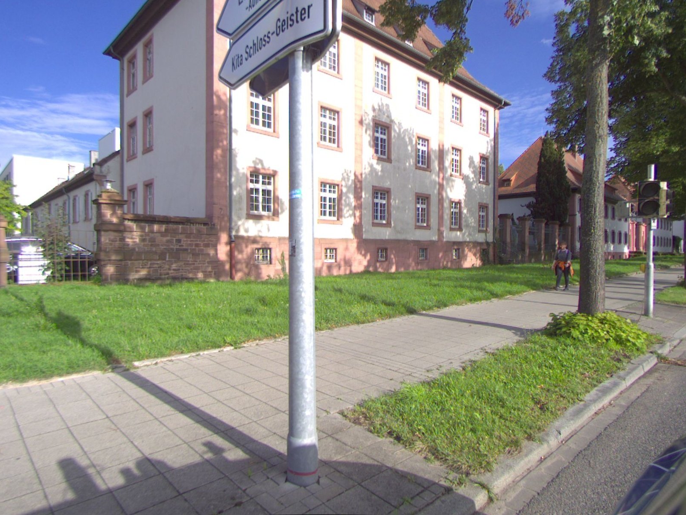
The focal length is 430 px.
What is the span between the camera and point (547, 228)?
4240 cm

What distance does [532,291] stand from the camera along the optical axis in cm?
1336

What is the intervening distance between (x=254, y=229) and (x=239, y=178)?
1960 millimetres

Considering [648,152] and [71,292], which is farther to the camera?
[648,152]

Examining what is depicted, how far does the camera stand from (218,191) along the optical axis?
15.4 metres

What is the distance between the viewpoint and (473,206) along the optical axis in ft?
95.4

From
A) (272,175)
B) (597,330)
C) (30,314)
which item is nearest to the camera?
(597,330)

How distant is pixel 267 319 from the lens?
7371 mm

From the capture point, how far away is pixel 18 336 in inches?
229

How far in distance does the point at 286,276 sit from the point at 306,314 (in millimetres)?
6498

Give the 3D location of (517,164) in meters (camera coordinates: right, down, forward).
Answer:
(20.42, -10.48, 50.91)

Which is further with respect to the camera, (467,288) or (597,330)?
(467,288)

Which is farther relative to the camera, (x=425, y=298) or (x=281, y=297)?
(x=425, y=298)

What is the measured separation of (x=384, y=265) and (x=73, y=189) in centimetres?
2386

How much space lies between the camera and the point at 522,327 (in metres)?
7.64

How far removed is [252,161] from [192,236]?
154 inches

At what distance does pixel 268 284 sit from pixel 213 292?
6.35 ft

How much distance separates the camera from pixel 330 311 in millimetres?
8320

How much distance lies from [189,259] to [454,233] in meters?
17.9

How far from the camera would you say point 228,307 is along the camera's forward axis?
8333mm

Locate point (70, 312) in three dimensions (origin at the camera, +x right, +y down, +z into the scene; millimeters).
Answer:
(-4928, 950, 7474)

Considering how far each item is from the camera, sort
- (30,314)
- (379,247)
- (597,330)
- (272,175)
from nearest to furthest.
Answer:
(597,330), (30,314), (272,175), (379,247)

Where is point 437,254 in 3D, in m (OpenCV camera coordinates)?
(5.70, -0.17, 25.93)
